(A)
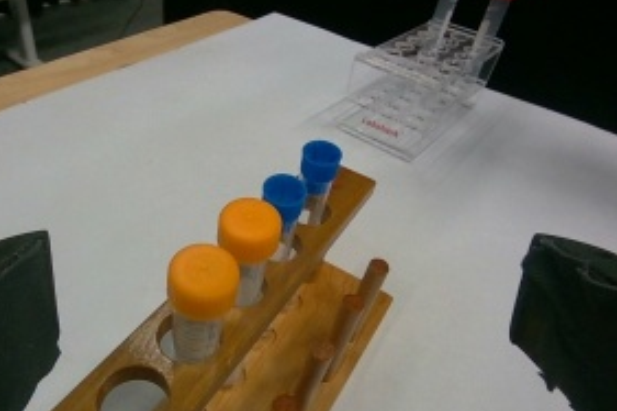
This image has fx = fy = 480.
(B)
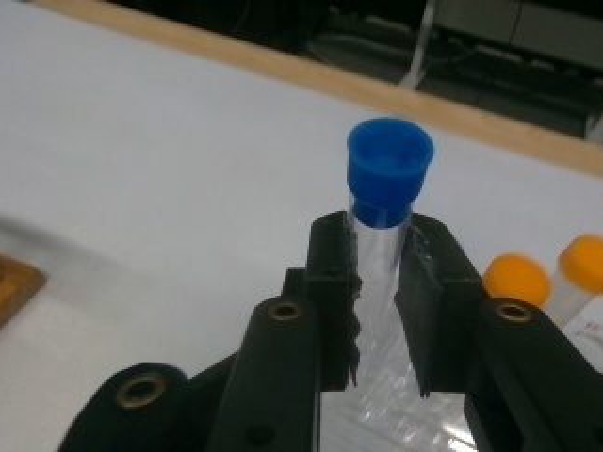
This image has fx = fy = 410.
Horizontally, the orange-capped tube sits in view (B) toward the right.
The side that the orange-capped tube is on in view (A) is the left.
